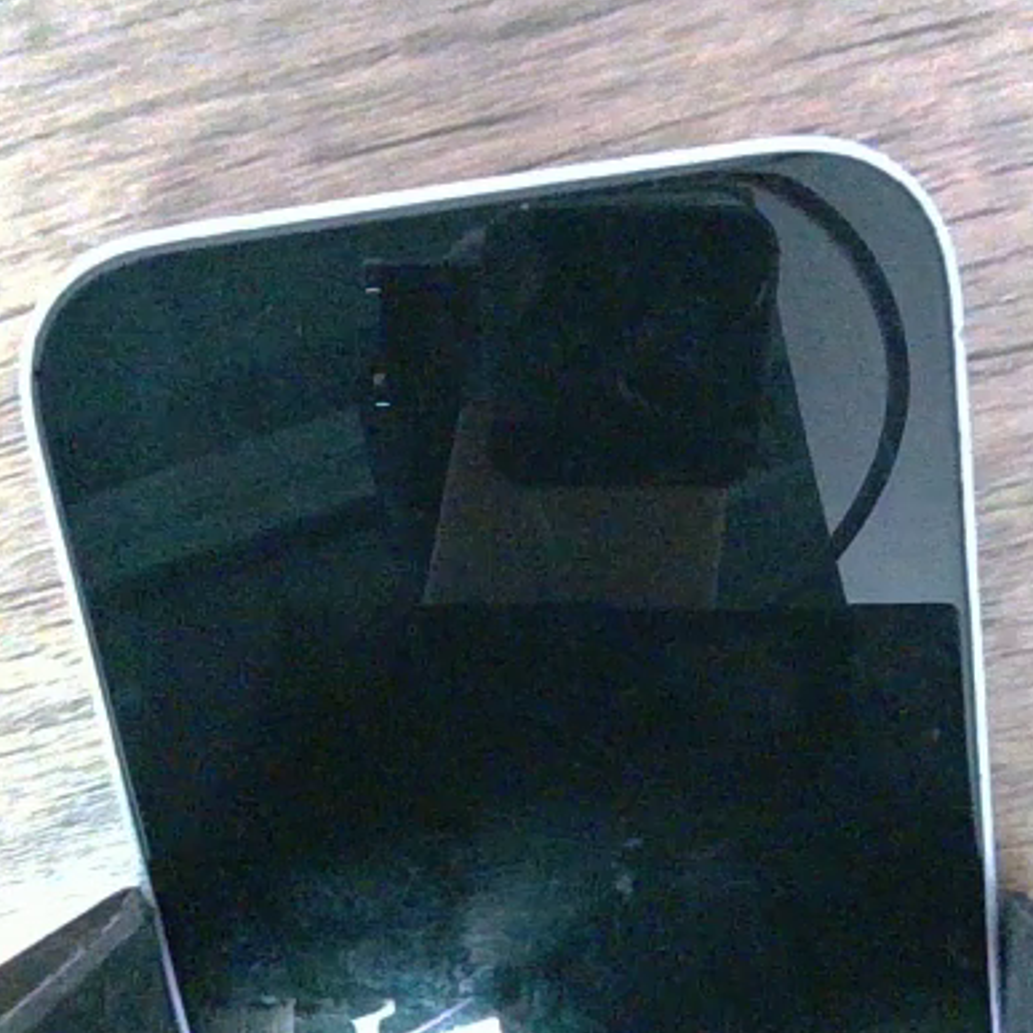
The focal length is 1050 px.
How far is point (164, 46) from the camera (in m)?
0.08
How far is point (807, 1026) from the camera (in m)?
0.09
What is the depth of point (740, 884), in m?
0.09
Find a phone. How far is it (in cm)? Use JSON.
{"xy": [511, 516], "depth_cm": 8.1}
